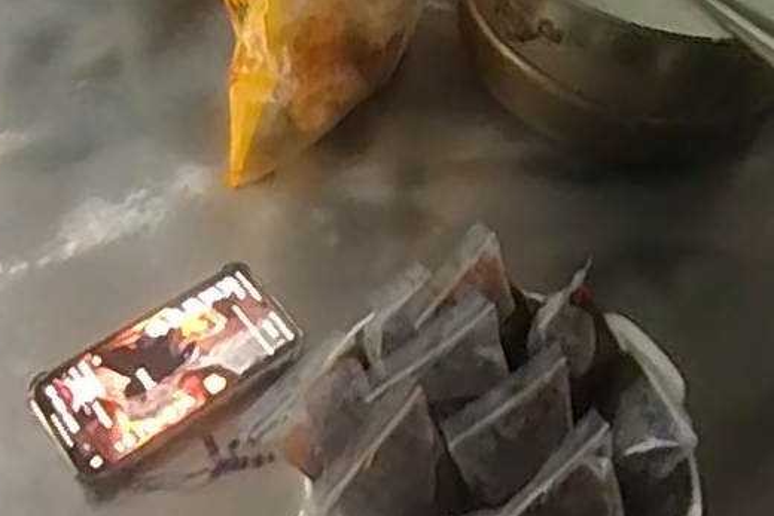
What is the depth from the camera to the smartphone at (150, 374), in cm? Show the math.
Opposite edges: (56, 445), (274, 298)
Actual size across the view ≈ 16.3 cm
Apparent size = √((274 − 56)² + (445 − 298)²) = 263 px
Focal length ≈ 940 px
Depth = focal length × actual size / apparent size = 940 × 16.3 / 263 = 58.3 cm
